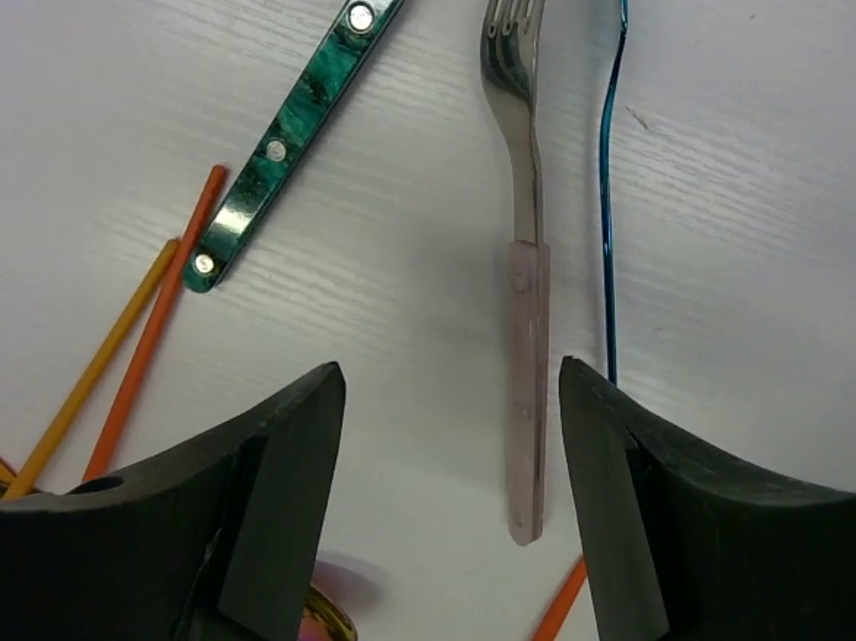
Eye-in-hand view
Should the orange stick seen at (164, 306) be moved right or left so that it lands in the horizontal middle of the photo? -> Right.
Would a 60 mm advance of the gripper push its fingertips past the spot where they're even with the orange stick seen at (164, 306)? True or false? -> True.
